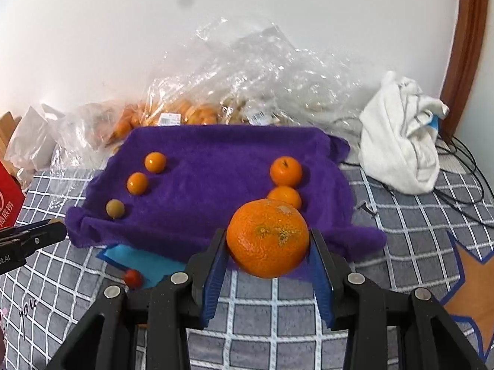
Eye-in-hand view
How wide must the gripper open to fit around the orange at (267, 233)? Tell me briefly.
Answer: The orange at (267, 233) is roughly 0.04 meters across.
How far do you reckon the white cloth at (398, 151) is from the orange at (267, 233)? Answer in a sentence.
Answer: The straight-line distance between the white cloth at (398, 151) and the orange at (267, 233) is 0.25 meters.
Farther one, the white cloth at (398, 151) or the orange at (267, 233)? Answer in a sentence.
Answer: In terms of distance to the camera, between the white cloth at (398, 151) and the orange at (267, 233) the larger belongs to the white cloth.
